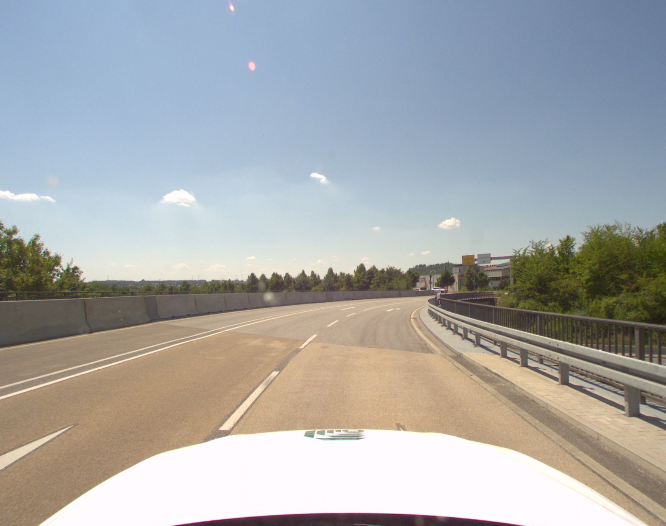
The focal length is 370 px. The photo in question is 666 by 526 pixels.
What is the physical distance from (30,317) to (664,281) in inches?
2268

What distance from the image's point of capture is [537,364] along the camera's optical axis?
6.97 m

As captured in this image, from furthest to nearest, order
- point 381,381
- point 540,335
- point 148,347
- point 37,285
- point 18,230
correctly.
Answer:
1. point 18,230
2. point 37,285
3. point 148,347
4. point 540,335
5. point 381,381

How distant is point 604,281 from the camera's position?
50748mm

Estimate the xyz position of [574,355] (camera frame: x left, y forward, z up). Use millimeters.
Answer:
(-3394, 5123, -1291)

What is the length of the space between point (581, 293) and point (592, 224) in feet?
33.5

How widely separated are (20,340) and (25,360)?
136 inches

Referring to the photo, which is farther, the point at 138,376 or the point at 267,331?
the point at 267,331

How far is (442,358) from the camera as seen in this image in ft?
27.5

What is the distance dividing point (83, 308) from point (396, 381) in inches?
475

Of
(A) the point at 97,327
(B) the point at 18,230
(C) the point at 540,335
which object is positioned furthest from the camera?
(B) the point at 18,230

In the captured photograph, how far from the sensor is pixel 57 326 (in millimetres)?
11761

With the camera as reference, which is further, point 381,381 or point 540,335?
point 540,335

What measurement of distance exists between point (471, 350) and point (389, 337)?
370cm

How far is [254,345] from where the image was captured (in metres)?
10.2

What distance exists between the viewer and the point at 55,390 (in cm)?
540

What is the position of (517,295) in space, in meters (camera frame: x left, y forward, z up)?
(-31.57, 62.97, -5.67)

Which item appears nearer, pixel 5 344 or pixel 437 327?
pixel 5 344

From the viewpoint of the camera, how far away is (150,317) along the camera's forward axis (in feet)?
54.3

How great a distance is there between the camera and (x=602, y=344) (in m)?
5.17

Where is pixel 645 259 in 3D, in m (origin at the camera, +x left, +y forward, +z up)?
(-42.46, 50.58, 0.38)

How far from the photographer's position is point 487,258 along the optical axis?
74187mm

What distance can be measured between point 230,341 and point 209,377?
4596mm
